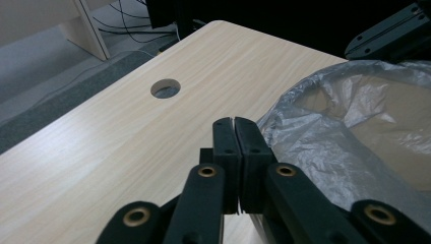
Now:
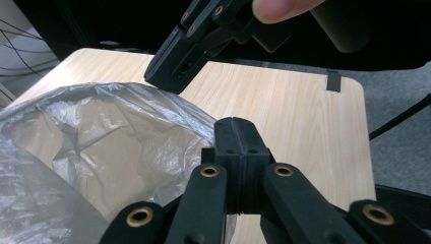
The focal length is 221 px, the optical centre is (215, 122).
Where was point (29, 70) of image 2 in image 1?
[124, 30]
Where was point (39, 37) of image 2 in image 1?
[144, 2]
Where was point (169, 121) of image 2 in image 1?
out of view
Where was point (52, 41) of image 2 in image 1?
[153, 8]
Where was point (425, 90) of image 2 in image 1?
out of view
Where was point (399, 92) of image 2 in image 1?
out of view
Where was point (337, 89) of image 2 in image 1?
out of view
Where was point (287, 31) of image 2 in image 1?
out of view
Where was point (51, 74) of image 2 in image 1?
[191, 38]
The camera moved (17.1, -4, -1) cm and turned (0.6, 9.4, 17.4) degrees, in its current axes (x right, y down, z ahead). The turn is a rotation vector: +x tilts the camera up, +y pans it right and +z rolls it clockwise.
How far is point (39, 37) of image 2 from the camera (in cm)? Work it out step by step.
Match in image 1: (144, 2)
Lens distortion: small
With the camera's turn undone = (144, 2) rotated by (-0.6, -9.4, -17.4) degrees = (66, 29)
Disparity in x = 66 - 39 = 27 px
Pixels from centre = 66 - 215 = -149 px
Depth = (focal length × move right - pixels from centre × move ahead) / disparity = (221 × 17.1 - (-149) × (-1)) / 27 = (3779.1 - 149) / 27 = 3630.1 / 27 = 134.4 cm
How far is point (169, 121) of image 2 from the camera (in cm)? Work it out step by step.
Match in image 1: out of view, so can't triangulate
Depth by eye ≈ 14.3 cm
